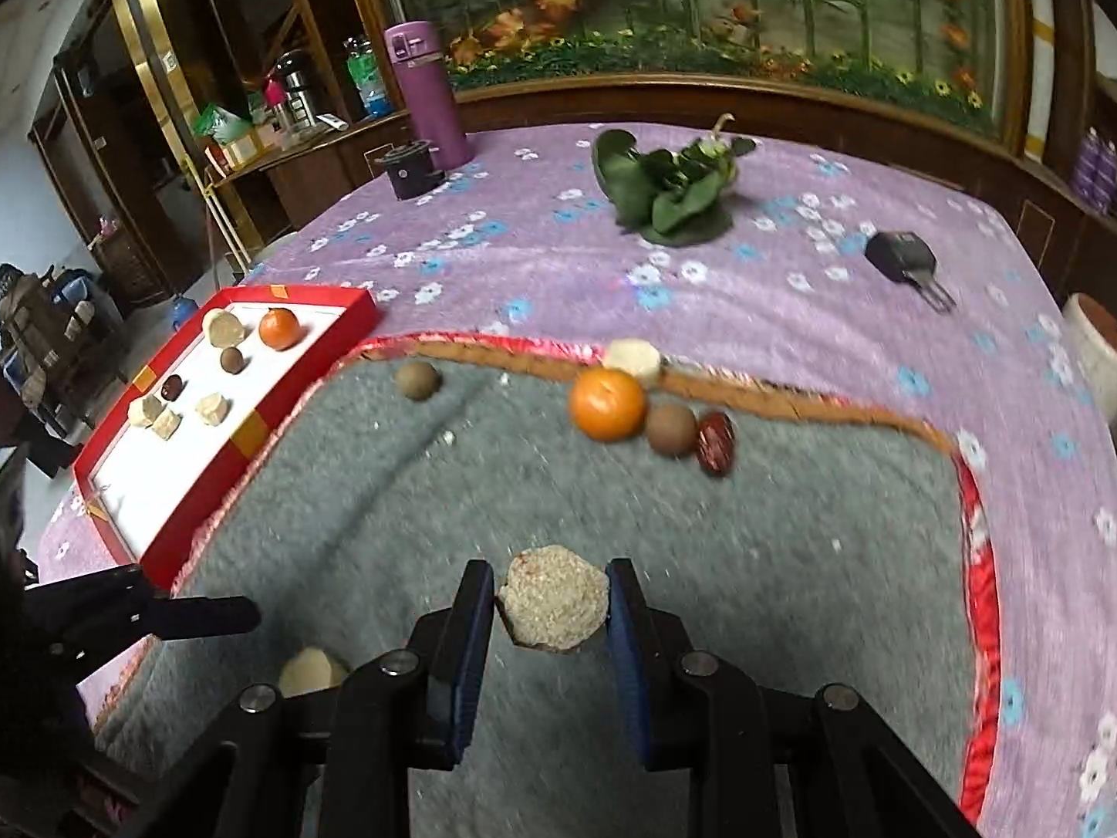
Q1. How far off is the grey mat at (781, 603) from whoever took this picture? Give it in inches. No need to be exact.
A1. 6 inches

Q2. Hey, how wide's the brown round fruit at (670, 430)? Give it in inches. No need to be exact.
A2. 1 inch

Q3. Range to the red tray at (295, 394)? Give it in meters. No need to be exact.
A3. 0.28 meters

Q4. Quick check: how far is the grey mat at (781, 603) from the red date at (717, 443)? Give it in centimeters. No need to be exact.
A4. 7 centimeters

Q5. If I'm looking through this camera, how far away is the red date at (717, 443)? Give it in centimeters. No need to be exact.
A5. 19 centimeters

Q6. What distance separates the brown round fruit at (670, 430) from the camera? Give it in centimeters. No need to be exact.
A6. 20 centimeters

